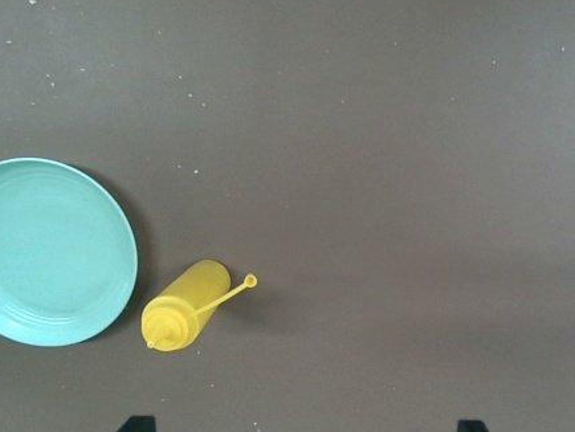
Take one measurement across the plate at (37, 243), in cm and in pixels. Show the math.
Real size ≈ 19.7 cm
Opposite edges: (38, 159), (38, 345)
Apparent size = 345 − 159 = 186 px
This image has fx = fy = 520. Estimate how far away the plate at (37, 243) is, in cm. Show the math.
Depth = focal length × real size ÷ apparent size = 520 × 19.7 ÷ 186 = 55.1 cm
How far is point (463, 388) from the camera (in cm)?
58.4
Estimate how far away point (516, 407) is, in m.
0.589
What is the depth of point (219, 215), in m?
0.540
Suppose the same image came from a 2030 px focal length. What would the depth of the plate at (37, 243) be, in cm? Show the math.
Depth = focal length × real size ÷ apparent size = 2030 × 19.7 ÷ 186 = 215.0 cm
